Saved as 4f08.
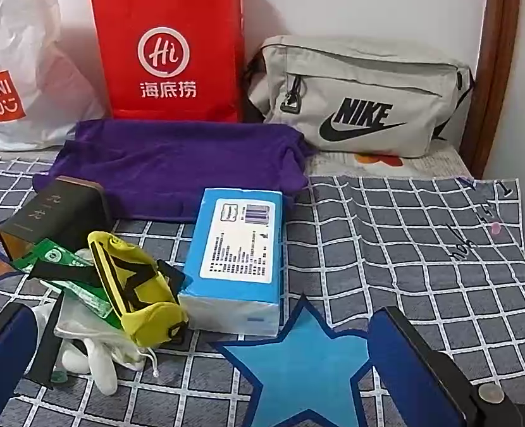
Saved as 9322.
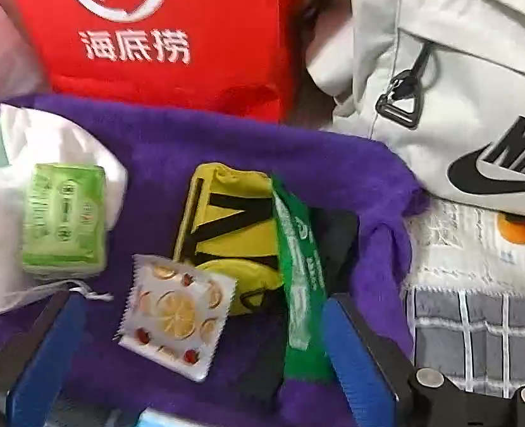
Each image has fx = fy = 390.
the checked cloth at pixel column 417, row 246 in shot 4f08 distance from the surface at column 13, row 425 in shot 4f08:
18.6 inches.
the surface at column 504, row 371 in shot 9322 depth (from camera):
8.3 inches.
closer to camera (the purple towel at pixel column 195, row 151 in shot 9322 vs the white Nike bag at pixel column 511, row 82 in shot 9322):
The white Nike bag.
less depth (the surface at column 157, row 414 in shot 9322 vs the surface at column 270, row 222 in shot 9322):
The surface at column 157, row 414 in shot 9322.
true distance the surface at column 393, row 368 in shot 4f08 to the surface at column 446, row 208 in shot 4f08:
19.3 inches.
